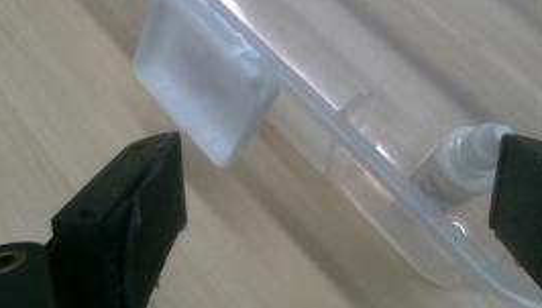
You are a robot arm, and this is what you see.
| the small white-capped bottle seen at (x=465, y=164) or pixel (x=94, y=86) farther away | pixel (x=94, y=86) |
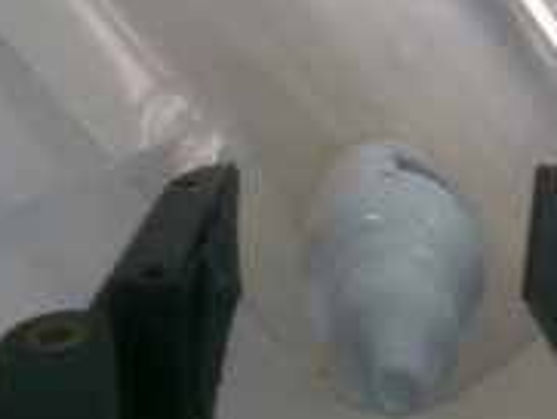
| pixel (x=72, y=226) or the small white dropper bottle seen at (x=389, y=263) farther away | pixel (x=72, y=226) |
